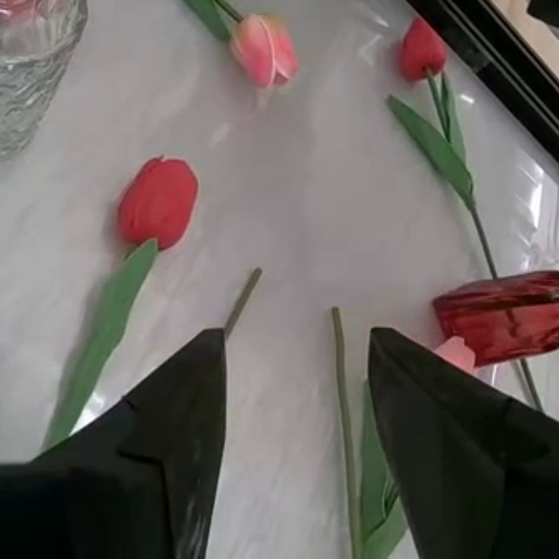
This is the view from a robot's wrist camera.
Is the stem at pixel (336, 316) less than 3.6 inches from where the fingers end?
no

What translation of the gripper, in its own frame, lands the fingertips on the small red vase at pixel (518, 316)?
6.3 inches to the right; 3.7 inches down; 8.3 inches forward

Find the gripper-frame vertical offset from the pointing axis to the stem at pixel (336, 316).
3.4 inches down

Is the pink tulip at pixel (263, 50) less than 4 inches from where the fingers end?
no

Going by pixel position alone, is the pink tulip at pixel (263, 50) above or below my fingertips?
above

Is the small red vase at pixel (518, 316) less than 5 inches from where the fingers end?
no

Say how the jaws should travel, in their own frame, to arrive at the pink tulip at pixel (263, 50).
0.1 inches to the left; 2.4 inches up; 9.1 inches forward

